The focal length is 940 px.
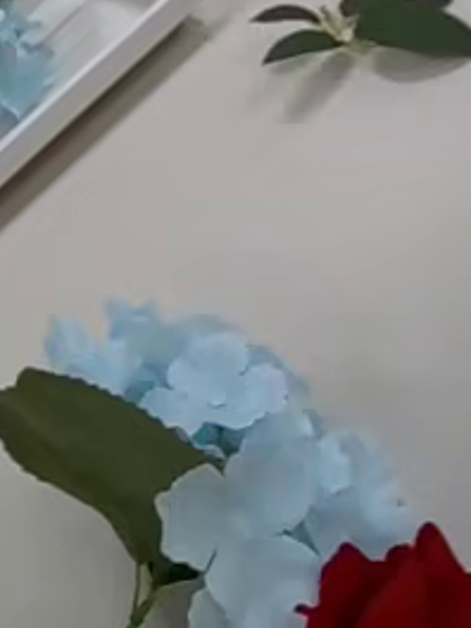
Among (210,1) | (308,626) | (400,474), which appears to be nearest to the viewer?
(308,626)

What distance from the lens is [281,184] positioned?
528mm

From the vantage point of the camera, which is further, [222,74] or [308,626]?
[222,74]

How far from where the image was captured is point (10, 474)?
0.493 meters

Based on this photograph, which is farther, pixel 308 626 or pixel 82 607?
pixel 82 607

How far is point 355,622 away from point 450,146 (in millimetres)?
266

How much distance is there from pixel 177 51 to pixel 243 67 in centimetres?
8.6

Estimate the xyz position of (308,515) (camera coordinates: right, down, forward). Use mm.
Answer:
(23, 66, 316)

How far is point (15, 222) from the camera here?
0.657 metres

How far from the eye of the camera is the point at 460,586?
0.275 metres

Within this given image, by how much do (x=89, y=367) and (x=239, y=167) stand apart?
24.4 centimetres

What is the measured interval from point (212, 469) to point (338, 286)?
187 mm

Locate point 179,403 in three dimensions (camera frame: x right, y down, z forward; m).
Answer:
(-0.020, 0.030, 0.323)

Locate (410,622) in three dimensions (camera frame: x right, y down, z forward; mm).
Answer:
(48, 86, 274)

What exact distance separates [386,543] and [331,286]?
0.503 feet

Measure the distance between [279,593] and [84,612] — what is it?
0.487ft

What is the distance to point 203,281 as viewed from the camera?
51.0 centimetres

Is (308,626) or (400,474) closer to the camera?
(308,626)

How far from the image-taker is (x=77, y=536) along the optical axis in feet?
1.447

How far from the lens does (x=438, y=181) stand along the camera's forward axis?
0.465 m

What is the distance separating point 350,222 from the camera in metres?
0.480

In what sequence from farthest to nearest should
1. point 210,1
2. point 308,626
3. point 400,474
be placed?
point 210,1, point 400,474, point 308,626

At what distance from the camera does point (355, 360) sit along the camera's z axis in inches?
16.65
